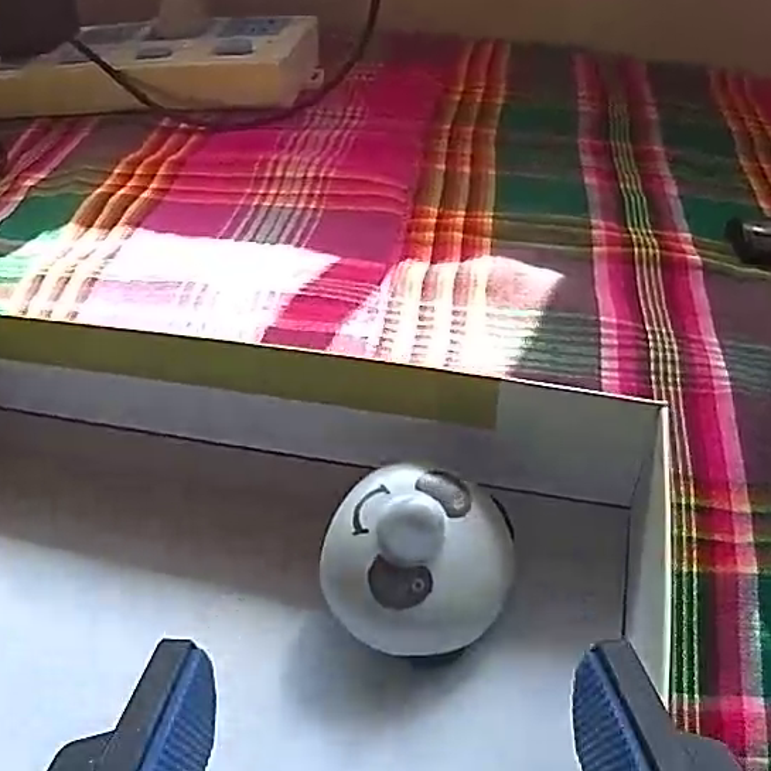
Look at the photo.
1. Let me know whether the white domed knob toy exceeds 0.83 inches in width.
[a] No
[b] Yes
b
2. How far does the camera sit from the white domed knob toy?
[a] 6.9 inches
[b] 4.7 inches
a
